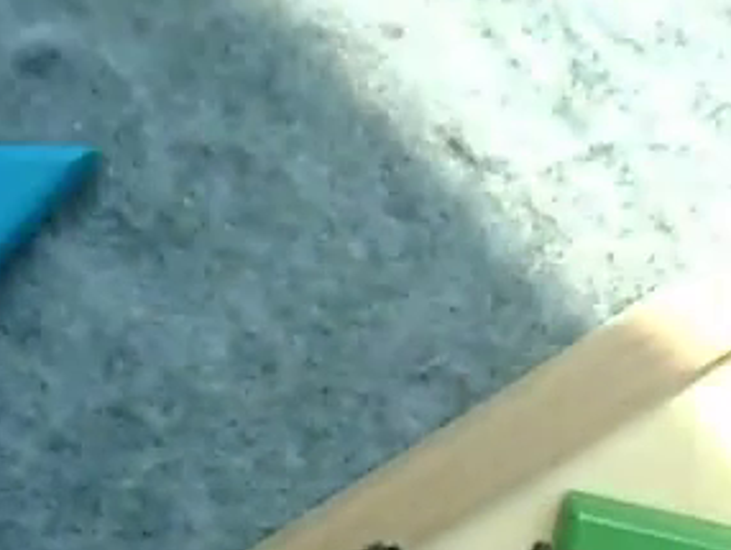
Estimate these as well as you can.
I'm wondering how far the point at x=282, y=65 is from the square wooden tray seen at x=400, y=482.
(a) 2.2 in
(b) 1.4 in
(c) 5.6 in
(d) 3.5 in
a
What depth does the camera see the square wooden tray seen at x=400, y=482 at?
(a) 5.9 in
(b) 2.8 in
a
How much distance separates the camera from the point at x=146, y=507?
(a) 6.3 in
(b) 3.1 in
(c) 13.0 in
a
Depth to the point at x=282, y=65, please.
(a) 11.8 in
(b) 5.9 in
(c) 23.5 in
b
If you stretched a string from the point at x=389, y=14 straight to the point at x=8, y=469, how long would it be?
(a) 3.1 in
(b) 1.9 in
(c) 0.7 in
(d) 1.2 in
a
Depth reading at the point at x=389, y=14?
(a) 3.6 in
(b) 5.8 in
b
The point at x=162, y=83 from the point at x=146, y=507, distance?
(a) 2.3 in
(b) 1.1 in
a
